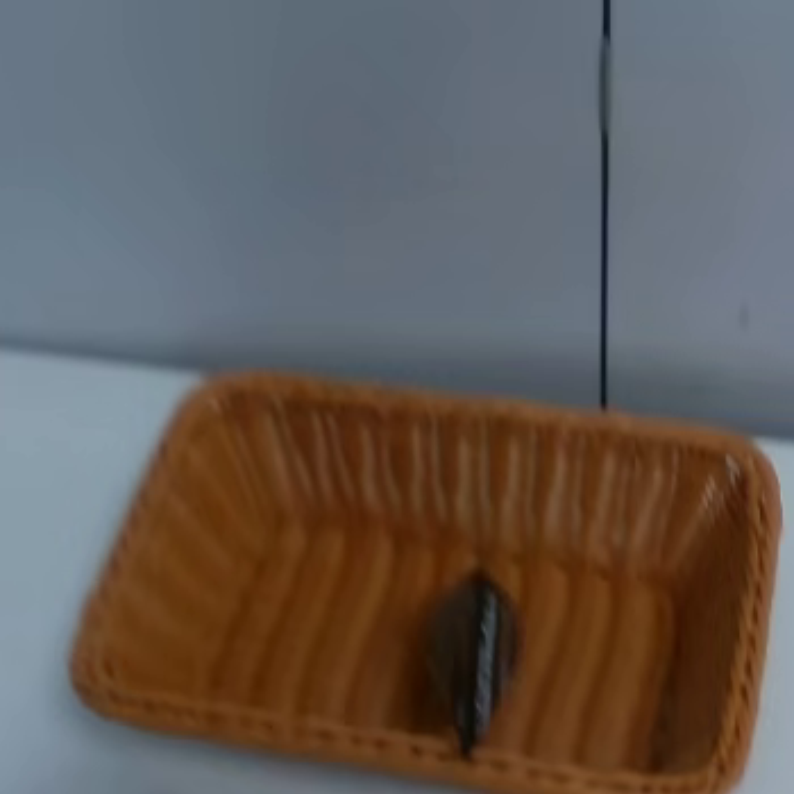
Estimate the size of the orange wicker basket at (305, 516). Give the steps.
Actual size ≈ 29.7 cm
Opposite edges: (119, 536), (764, 638)
Apparent size = √((764 − 119)² + (638 − 536)²) = 653 px
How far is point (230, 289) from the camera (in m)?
0.76
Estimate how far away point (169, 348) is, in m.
0.81
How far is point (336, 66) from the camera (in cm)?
62.0
